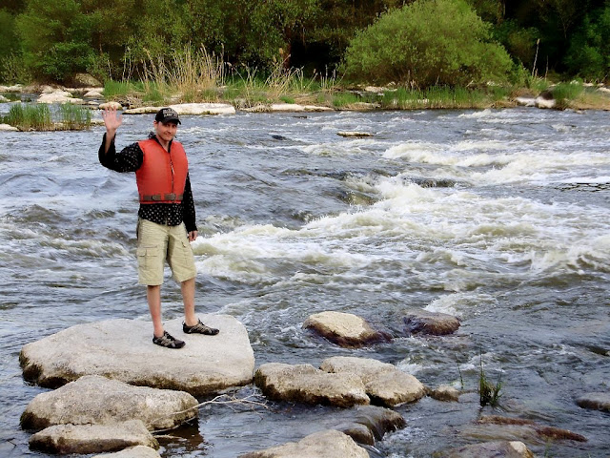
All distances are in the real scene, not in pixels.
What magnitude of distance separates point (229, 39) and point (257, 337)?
115 feet

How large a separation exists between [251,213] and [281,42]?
3024 cm

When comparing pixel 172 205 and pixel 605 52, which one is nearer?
pixel 172 205

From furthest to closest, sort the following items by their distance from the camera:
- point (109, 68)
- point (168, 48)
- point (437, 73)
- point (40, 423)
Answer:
point (109, 68) > point (168, 48) > point (437, 73) > point (40, 423)

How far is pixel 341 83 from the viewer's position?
3438 cm

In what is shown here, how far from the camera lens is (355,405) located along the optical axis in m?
4.59

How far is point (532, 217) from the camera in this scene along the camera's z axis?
10.7 metres

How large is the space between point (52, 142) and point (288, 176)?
6.52 m

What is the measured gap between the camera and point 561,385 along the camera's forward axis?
5.16 meters

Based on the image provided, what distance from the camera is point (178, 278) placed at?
516 centimetres

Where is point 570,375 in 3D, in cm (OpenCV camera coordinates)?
(186, 102, 534)

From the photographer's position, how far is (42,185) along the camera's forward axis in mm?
12086

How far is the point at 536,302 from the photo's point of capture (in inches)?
278

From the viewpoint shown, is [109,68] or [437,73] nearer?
[437,73]

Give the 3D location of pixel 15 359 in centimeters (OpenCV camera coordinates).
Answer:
(-202, 91, 531)

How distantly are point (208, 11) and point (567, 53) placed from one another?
21.1 m

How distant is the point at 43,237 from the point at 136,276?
1966 mm

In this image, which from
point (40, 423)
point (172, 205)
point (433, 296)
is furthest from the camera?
point (433, 296)

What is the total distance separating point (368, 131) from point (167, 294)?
14.8m

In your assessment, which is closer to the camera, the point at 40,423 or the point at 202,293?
the point at 40,423

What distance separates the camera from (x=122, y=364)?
4816mm

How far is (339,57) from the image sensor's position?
42656 millimetres

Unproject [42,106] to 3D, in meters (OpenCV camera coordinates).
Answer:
(-7.06, -3.29, 20.48)
